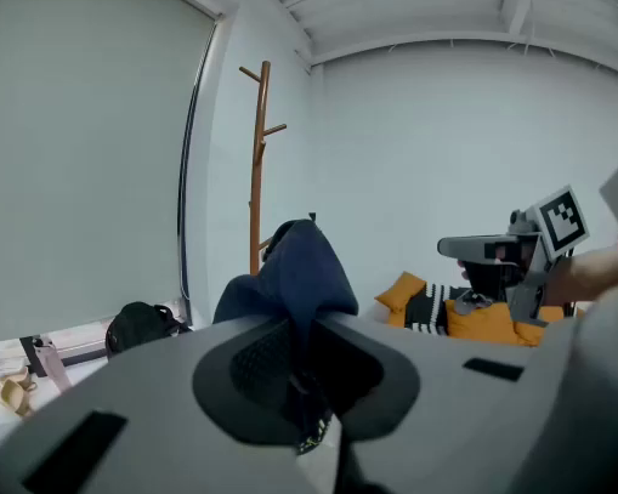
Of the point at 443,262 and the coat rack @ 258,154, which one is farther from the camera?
point at 443,262
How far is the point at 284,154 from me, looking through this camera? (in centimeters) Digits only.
117.1
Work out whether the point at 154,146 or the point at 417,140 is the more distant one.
point at 417,140
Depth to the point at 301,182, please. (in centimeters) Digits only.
139.0
